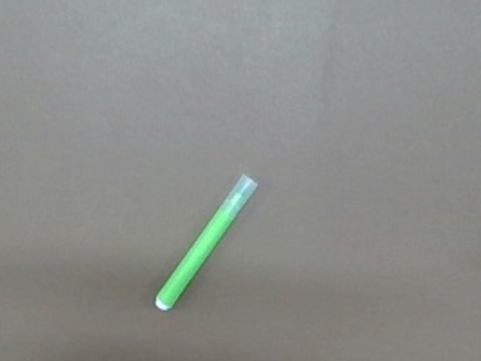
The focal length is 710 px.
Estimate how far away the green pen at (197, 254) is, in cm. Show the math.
Actual size: about 13.2 cm
Edge pixels: (160, 307), (251, 178)
Size in pixels = sqrt((251 - 160)^2 + (307 - 178)^2) = 158 px
Distance = focal length * actual size / size in pixels = 710 * 13.2 / 158 = 59.3 cm
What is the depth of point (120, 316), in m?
0.606
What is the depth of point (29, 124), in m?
0.579
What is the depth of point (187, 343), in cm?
60.9
